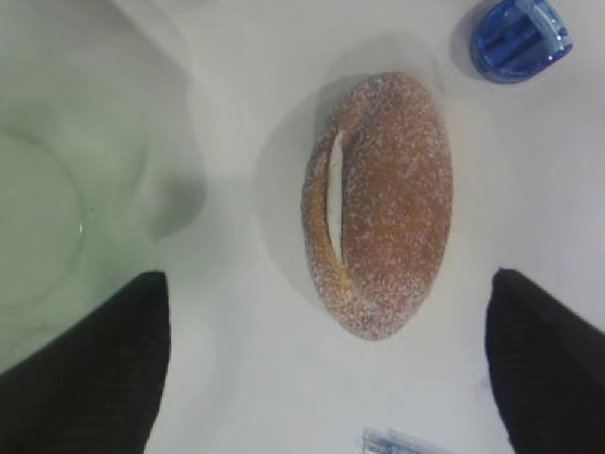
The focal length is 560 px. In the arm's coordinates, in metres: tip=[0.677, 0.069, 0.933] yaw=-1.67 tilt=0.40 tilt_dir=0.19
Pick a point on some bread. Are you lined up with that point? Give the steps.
Bread: at (374, 272)
Spot straight below the gripper: (353, 248)
Gap right in the image ≈ 0.008 m
Gap up in the image ≈ -0.009 m
Image right, in the arm's axes = (cos(yaw), sin(yaw)) = (cos(-1.67), sin(-1.67)) = (-0.099, -0.995)
Image up, in the arm's axes = (-sin(yaw), cos(yaw)) = (0.995, -0.099)
Move = gap right × image right + gap up × image up = 0.008 × (-0.099, -0.995) + (-0.009) × (0.995, -0.099) = (-0.010, -0.007) m
Goal = tip + move = (0.677, 0.069) + (-0.010, -0.007) = (0.667, 0.062) m
Distance to move = √((-0.010)² + (-0.007)²) = 0.012 m
Lined up (within 0.02 m)? 0.012 < 0.02, so yes
